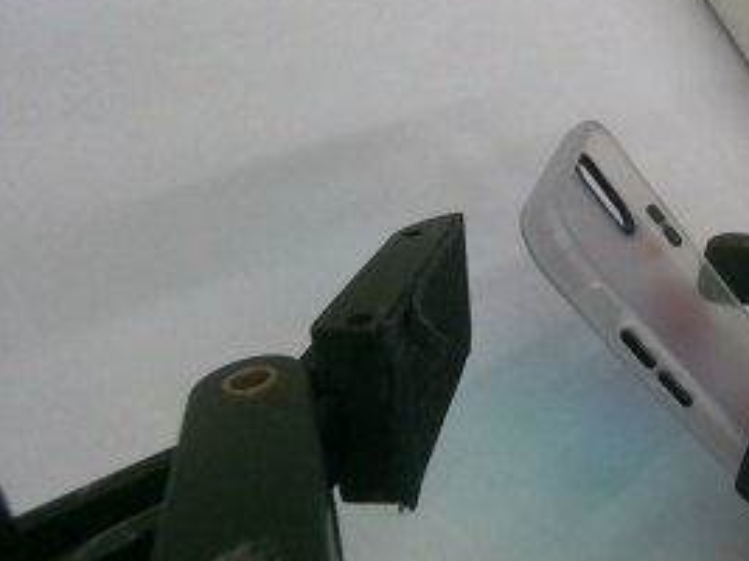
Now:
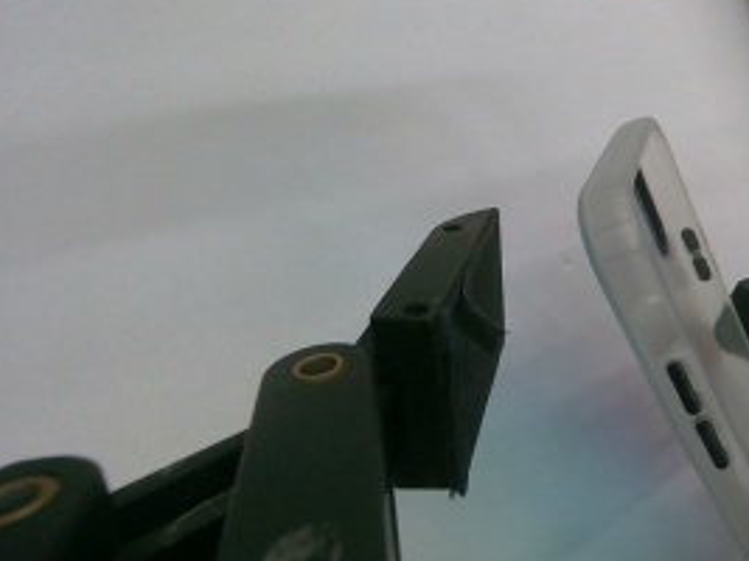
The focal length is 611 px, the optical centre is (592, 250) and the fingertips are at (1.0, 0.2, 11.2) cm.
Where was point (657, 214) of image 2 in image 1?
[620, 199]
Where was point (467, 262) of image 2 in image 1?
[420, 269]
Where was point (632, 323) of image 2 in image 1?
[584, 308]
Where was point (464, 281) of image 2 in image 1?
[415, 290]
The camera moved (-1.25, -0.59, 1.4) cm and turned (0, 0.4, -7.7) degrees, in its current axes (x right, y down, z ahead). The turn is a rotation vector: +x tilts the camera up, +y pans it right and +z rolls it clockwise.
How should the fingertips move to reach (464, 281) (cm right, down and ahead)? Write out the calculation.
In image 1: (415, 290)
Lens distortion: small
Corrected for the turn = (415, 290) rotated by (0, -0.4, 7.7) degrees = (407, 266)
Shift in x = 407 - 464 = -57 px
Pixels from centre = 407 - 592 = -185 px
Depth = (focal length · move right - pixels from centre · move ahead) / shift = (611 · (-1.25) - (-185) · 1.4) / (-57) = (-763.75 - (-259)) / (-57) = -504.75 / (-57) = 8.9 cm
Right of the camera = (x - centre x) · depth / focal length = (464 - 592) · 8.9 / 611 = -1.9 cm
Down from the camera = (y - centre y) · depth / focal length = (281 - 250) · 8.9 / 611 = 0.5 cm
Offset = (right, down, depth) - fingertips = (-1.9, 0.5, 8.9) - (1.0, 0.2, 11.2) = (-2.9, 0.3, -2.3) cm
Between the fingers? maybe
